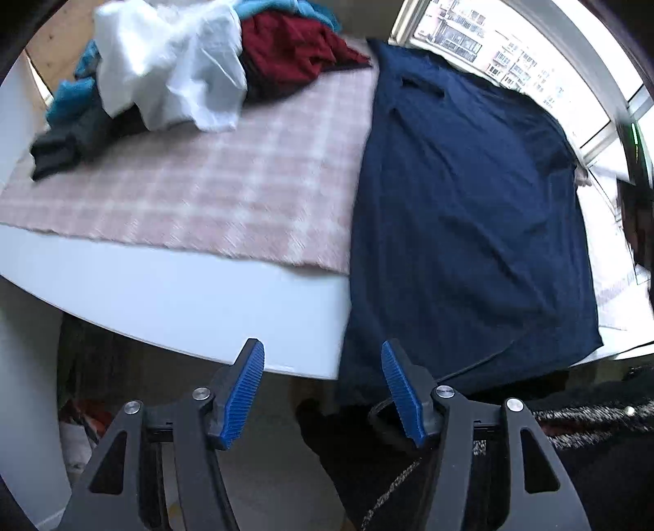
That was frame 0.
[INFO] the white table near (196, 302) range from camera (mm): 170
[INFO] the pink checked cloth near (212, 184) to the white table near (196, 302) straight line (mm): 106
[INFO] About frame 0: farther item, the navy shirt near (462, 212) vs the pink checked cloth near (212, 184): navy shirt
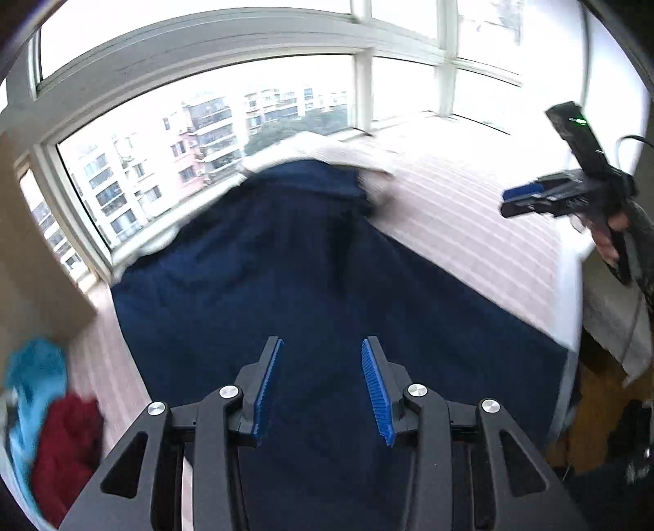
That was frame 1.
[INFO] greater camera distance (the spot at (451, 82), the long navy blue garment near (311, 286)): spot at (451, 82)
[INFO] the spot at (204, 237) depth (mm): 331
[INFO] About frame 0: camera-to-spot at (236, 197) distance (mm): 198
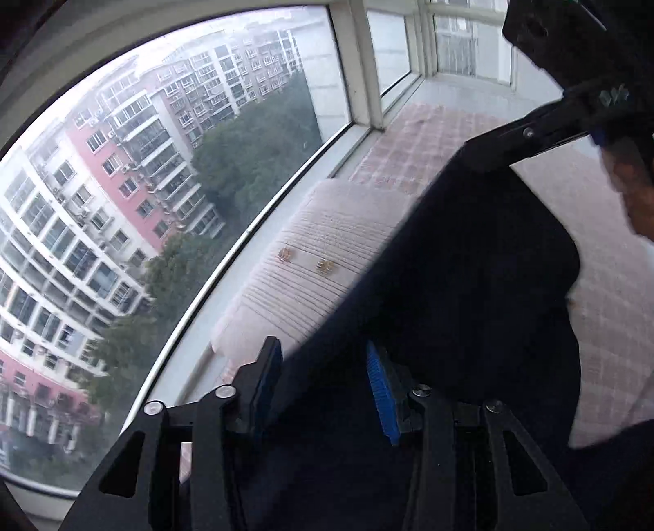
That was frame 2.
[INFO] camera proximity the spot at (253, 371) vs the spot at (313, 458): spot at (253, 371)
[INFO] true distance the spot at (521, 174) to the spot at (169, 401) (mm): 571
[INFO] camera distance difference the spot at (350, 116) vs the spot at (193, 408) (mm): 344
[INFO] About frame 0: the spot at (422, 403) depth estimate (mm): 69
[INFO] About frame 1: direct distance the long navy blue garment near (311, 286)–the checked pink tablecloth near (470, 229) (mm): 270
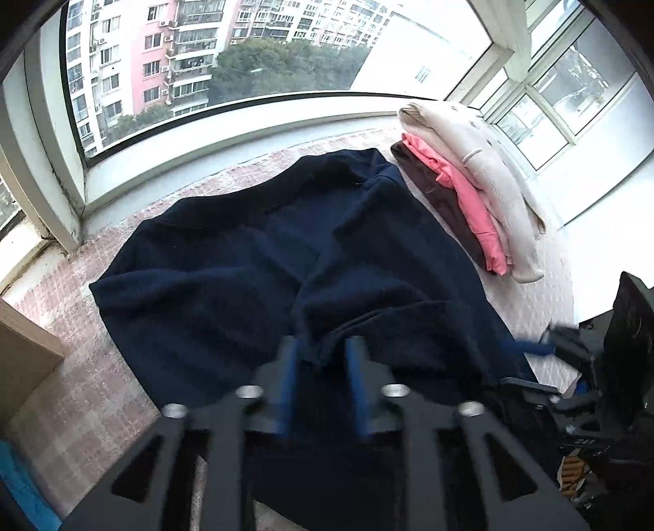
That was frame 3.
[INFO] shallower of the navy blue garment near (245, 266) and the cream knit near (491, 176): navy blue garment
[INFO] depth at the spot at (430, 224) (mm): 235
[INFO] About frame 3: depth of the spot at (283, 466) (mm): 117
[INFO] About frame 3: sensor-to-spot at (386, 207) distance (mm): 226
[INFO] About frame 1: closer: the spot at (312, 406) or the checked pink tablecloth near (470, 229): spot at (312, 406)
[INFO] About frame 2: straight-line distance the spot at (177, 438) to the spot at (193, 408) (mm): 14
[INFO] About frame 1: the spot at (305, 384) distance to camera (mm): 216
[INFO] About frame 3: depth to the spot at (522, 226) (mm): 238
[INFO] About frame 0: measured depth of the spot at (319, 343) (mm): 178
